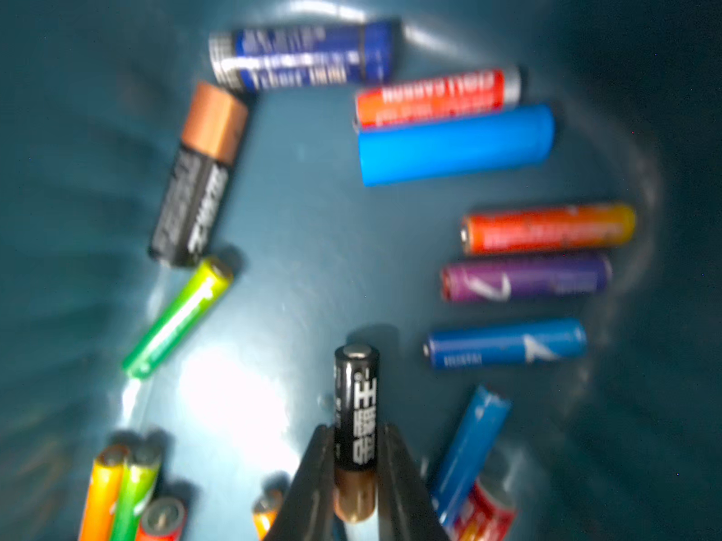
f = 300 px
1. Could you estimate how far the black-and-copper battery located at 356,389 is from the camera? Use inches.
3.2 in
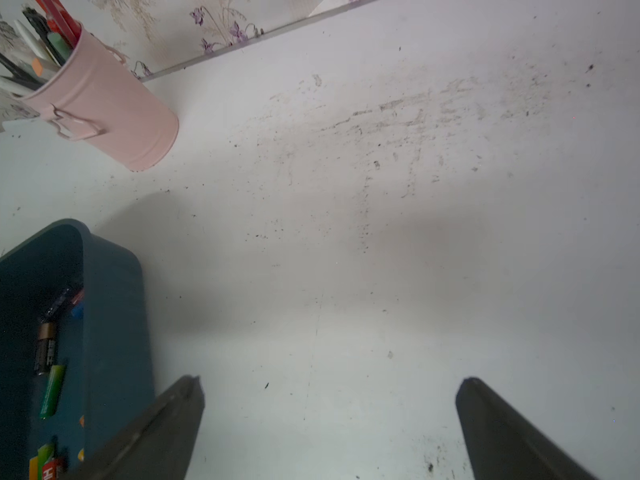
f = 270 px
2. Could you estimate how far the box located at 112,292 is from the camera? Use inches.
9.0 in
